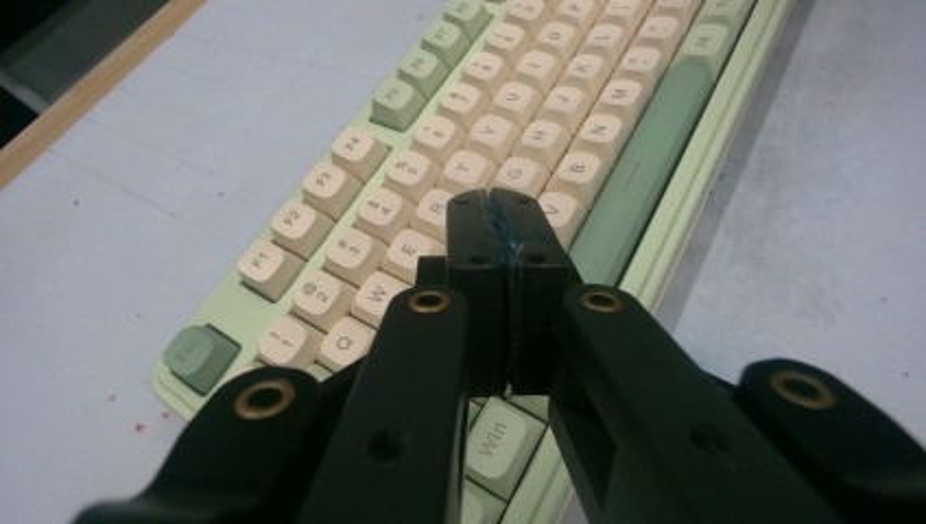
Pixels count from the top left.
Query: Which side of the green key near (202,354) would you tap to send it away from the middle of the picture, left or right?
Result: Right
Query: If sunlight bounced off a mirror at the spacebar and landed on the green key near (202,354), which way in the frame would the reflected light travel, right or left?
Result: Left
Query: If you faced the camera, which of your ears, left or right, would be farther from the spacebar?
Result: Right
